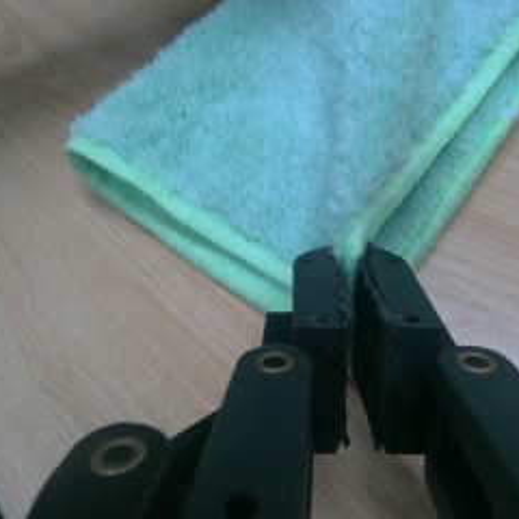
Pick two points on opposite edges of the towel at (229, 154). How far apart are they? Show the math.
Real size ≈ 12.9 cm
Edges: (68, 154), (491, 154)
Apparent size = 491 - 68 = 423 px
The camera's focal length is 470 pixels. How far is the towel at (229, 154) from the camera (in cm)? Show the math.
Distance = focal length · real size / apparent size = 470 · 12.9 / 423 = 14.3 cm
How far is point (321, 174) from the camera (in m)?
0.133
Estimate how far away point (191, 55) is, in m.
0.177
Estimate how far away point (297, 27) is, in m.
0.178
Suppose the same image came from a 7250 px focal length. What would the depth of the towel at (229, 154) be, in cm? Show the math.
Distance = focal length · real size / apparent size = 7250 · 12.9 / 423 = 221.1 cm
